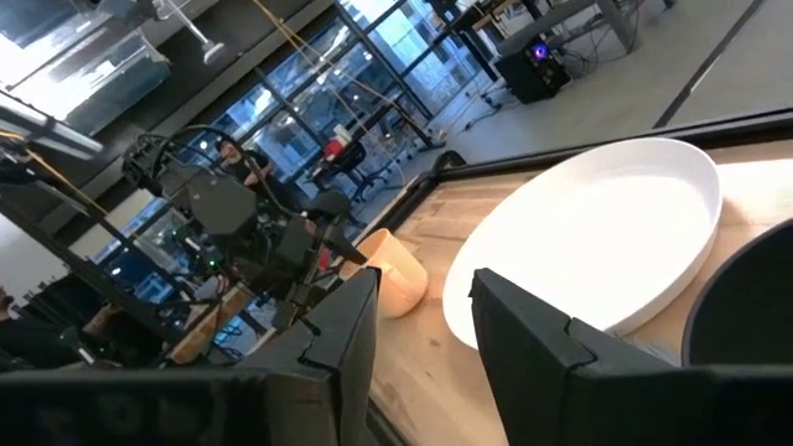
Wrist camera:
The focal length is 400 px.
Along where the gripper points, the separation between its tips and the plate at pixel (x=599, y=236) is 24.4 centimeters.
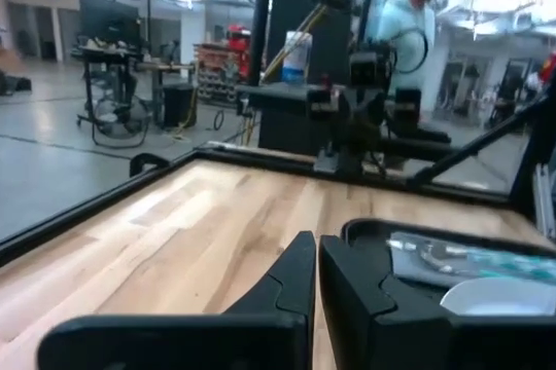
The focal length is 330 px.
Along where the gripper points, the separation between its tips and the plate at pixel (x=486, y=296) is 19.8 centimeters.
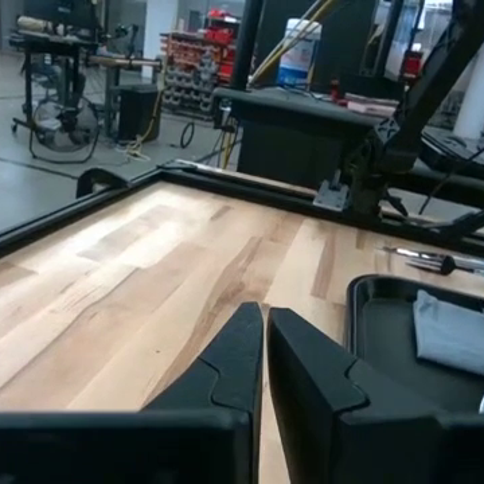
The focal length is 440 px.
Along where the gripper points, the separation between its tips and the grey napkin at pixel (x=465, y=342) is 28.1 centimeters.
